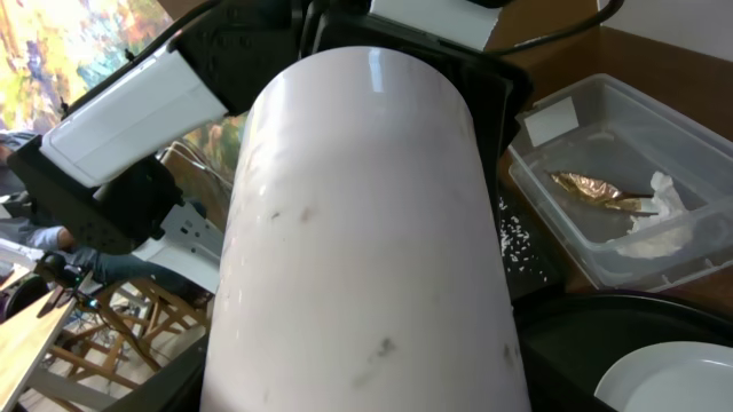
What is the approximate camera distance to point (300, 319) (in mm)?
64

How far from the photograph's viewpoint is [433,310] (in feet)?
0.21

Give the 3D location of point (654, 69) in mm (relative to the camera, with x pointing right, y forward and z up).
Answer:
(550, 695, 256)

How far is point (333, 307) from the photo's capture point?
0.208 ft

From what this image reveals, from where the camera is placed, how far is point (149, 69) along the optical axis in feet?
0.79

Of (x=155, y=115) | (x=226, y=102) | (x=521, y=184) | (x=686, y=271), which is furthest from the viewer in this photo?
(x=521, y=184)

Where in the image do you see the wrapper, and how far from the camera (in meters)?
(596, 188), 0.541 meters

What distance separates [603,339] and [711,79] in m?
0.51

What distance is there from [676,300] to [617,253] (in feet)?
0.26

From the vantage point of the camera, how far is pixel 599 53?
0.82 metres

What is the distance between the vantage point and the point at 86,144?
294 millimetres

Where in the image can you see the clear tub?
[699, 136]

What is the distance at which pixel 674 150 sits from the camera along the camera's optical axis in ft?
1.63

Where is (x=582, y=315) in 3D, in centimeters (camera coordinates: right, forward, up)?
(27.2, 45.8, -13.7)

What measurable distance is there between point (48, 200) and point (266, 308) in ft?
1.19

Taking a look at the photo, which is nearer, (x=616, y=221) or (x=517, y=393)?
(x=517, y=393)

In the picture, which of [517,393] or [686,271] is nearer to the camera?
[517,393]

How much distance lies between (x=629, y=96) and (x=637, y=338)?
348 millimetres

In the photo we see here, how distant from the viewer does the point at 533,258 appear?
0.55 metres
